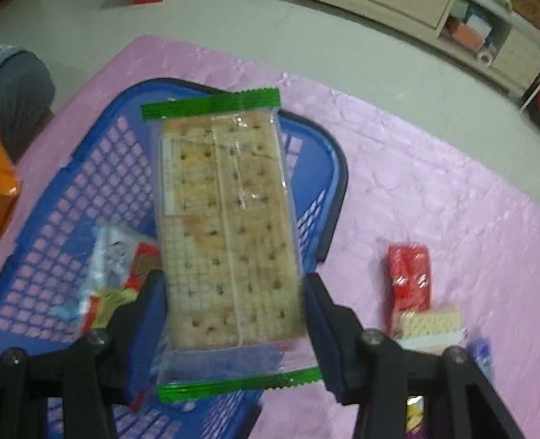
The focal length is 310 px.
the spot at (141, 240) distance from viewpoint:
0.215 meters
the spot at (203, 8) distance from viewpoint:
1.162 meters
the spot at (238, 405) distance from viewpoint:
0.134 meters
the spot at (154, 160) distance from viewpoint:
0.123 meters
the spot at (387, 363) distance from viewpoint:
0.068 meters
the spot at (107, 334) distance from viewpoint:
0.072 meters
